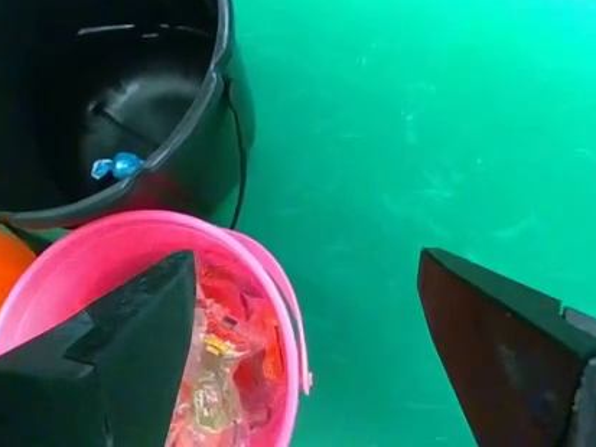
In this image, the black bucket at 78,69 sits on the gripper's left.
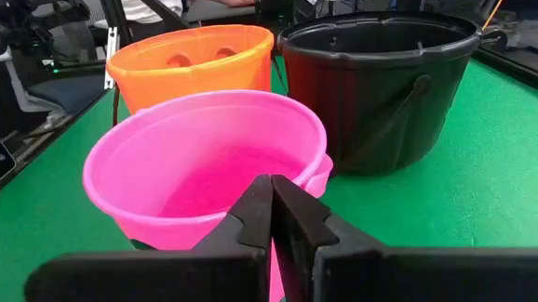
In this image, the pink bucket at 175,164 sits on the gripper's left.
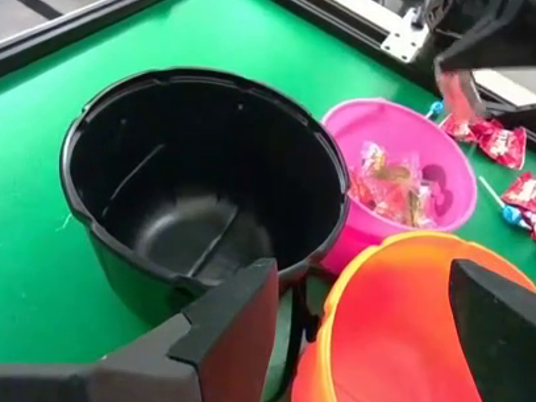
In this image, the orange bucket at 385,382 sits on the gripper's right.
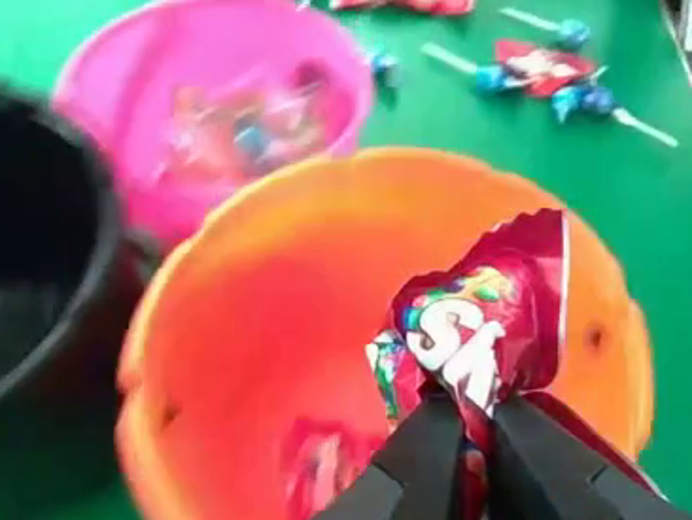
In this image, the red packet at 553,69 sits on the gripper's right.
